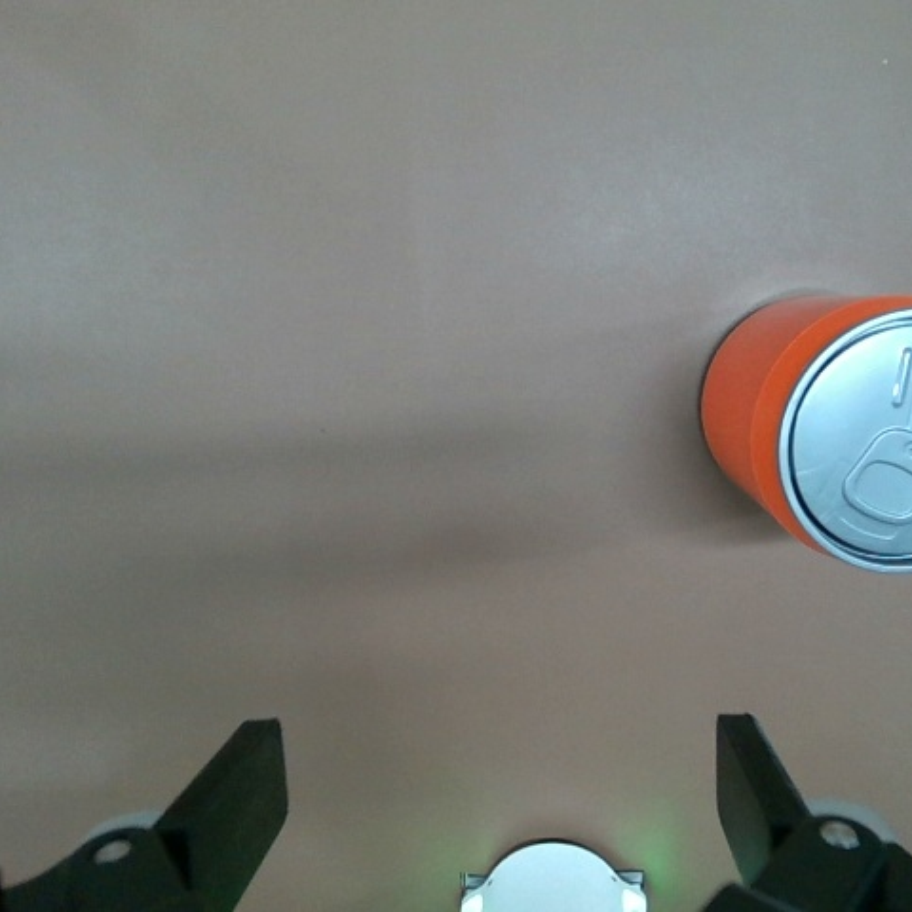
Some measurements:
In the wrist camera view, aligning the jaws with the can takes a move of 22 cm to the right and 5 cm up.
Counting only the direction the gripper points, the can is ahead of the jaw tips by 29 cm.
